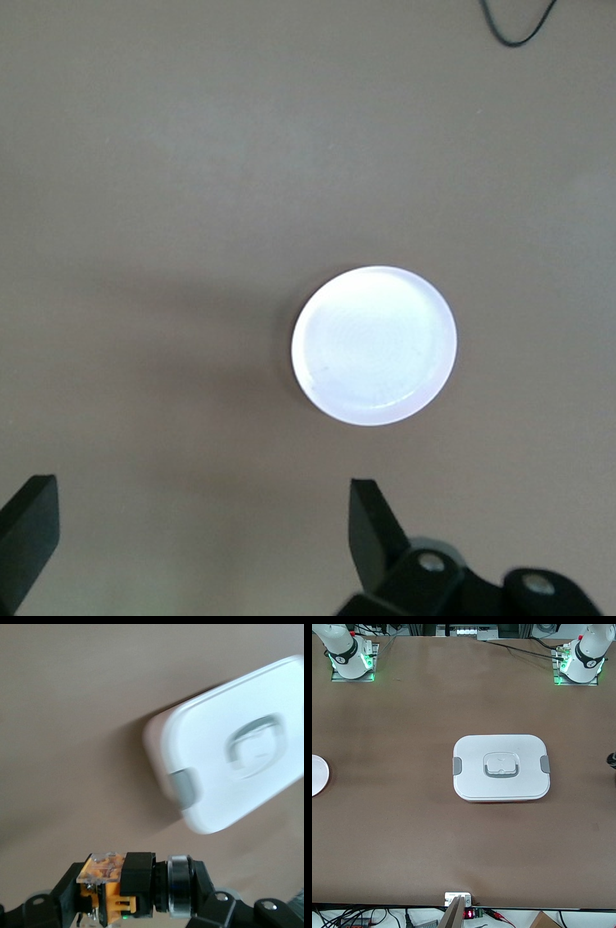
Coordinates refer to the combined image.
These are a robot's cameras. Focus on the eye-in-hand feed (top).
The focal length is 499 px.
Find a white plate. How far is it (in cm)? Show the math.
Position in the image: (375, 344)
Endpoints: (315, 404), (433, 287)
Span in pixels = √((433 - 315)² + (404 - 287)²) = 166 px
True span ≈ 18.9 cm
Depth = focal length · true span / span in pixels = 499 · 18.9 / 166 = 56.8 cm
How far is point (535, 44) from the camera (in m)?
0.52
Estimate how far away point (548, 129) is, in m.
0.53
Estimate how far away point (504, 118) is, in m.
0.53
